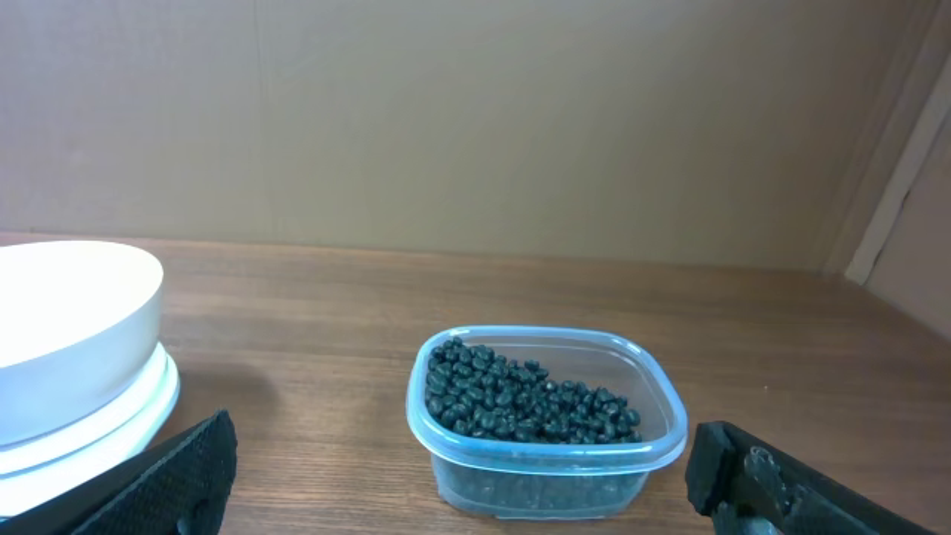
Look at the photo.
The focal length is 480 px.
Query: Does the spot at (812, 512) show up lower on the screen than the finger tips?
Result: yes
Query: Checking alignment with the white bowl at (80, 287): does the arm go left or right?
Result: left
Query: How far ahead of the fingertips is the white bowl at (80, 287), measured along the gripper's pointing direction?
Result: 24.5 centimetres
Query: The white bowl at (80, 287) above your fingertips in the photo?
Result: yes
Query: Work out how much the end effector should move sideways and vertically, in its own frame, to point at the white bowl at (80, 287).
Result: left by 29.4 centimetres / down by 9.2 centimetres
